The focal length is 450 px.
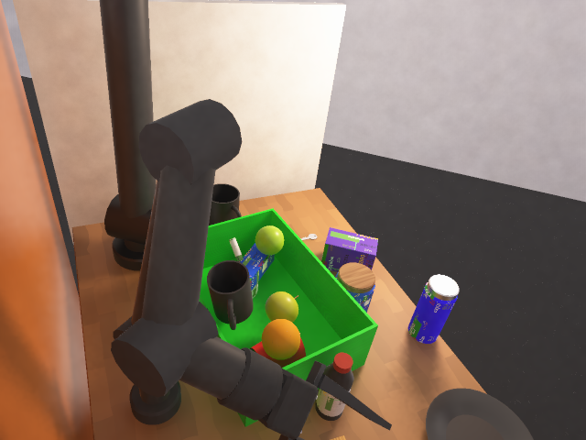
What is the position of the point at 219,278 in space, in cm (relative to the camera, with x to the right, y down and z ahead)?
(-13.7, 10.8, 82.9)

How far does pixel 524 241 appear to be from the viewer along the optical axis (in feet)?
8.723

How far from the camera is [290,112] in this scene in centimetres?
120.2

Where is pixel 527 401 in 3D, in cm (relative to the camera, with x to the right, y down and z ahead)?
(94.8, 73.3, 180.2)

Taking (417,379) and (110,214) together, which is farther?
(110,214)

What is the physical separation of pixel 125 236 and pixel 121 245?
5.8 cm

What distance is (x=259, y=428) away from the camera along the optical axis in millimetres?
751

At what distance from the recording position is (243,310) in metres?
0.808

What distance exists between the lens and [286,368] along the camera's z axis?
710mm

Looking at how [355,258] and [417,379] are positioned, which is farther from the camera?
[355,258]

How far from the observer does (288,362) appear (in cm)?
80.3

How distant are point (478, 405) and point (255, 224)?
0.580m

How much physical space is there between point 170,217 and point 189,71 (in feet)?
2.425

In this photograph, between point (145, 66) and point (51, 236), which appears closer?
point (145, 66)

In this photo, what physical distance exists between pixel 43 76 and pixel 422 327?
36.30 inches

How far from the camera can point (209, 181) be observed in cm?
39.5

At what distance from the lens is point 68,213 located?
111.3cm

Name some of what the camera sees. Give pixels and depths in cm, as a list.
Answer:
- box (348, 249): 102.1 cm
- jar (433, 309): 86.4 cm
- bottle (341, 377): 71.0 cm
- mug (231, 281): 85.2 cm
